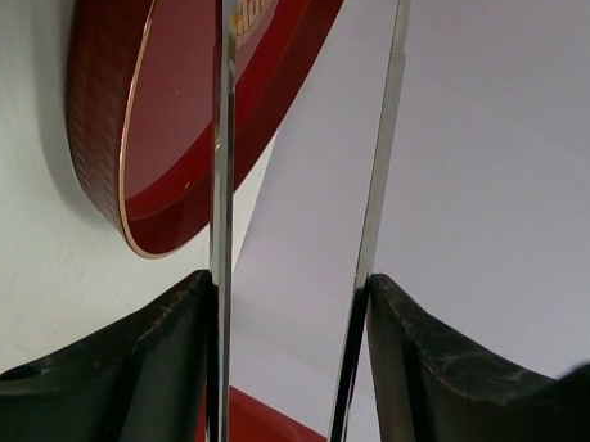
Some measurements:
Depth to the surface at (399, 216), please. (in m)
Depth: 0.640 m.

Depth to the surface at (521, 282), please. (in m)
Depth: 0.635 m.

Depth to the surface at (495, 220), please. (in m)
Depth: 0.575 m.

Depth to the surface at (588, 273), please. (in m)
Depth: 0.574 m.

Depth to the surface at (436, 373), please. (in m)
Depth: 0.073 m.

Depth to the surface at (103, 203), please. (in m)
Depth: 0.199 m.

